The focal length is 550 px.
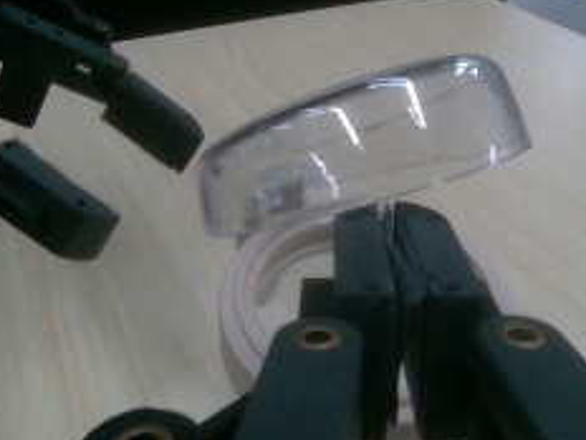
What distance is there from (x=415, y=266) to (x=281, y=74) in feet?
1.273

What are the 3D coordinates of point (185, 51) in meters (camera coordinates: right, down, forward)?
(-0.092, -0.145, 0.478)

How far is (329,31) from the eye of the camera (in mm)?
519

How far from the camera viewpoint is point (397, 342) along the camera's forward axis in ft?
0.258

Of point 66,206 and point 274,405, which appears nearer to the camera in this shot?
point 274,405

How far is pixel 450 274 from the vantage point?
0.079m

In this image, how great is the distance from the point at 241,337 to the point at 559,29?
22.00 inches

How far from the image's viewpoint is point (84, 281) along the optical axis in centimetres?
27.8

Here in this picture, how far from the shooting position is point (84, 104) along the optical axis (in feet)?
1.330

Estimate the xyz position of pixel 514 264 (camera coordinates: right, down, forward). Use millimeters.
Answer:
(119, 24, 287)

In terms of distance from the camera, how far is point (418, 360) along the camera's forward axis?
7.9 centimetres

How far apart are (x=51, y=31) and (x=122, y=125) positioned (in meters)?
0.043

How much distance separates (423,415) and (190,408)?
6.55 inches

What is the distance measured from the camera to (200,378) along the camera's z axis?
23.7 centimetres

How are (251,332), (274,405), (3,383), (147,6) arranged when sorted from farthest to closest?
(147,6), (3,383), (251,332), (274,405)

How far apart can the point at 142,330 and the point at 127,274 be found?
0.037m

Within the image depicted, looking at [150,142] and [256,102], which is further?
[256,102]

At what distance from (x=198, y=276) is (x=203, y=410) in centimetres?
7.6

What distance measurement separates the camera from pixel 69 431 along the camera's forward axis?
219 millimetres

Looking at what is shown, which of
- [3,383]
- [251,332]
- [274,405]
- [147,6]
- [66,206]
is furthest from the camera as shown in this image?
[147,6]

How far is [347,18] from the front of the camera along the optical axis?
54.6cm

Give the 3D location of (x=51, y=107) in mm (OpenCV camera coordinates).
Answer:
(-171, -80, 403)
